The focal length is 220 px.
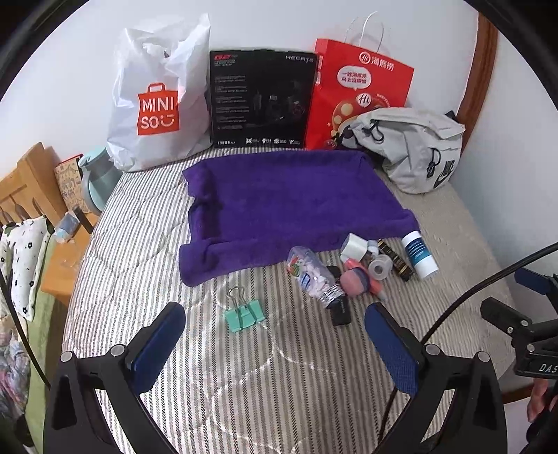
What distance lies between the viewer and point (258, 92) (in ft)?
1.167

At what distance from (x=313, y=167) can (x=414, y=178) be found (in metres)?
0.223

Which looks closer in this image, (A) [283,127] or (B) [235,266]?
(B) [235,266]

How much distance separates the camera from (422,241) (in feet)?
0.933

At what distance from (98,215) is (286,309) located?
1.652 feet

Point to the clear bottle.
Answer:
(312,276)

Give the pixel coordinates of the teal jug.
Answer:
[95, 178]

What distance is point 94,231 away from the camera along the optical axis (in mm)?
296

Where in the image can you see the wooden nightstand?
(66, 258)

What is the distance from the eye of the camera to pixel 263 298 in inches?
10.07

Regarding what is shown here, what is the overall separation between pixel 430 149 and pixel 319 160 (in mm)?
244

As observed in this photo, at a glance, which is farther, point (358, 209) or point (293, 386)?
point (358, 209)

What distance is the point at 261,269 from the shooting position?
0.280 metres

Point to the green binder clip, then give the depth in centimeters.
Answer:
[243, 312], 23.1 centimeters

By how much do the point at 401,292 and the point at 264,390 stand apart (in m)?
0.229

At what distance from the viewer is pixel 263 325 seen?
9.28 inches

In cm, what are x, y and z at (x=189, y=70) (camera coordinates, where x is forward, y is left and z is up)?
(26.8, 15.5, 30.8)

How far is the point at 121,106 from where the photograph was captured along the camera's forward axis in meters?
0.276

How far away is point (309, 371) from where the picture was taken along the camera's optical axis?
0.670ft

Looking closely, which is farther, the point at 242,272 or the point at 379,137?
the point at 379,137

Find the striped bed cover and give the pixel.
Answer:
(146, 244)

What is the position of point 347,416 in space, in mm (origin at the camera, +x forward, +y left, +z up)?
(170, -80, -193)
